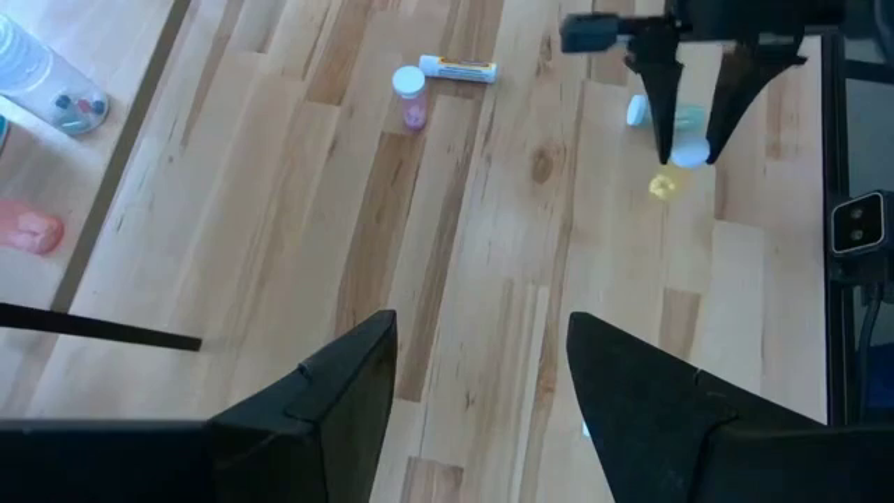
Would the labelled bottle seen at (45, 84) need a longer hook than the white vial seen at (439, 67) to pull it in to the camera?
no
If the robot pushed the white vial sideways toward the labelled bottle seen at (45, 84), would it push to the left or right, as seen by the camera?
left
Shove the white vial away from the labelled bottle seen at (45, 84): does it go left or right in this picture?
right
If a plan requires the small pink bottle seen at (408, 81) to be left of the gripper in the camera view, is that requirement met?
yes
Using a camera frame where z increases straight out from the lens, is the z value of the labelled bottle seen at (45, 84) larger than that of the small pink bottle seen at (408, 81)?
no
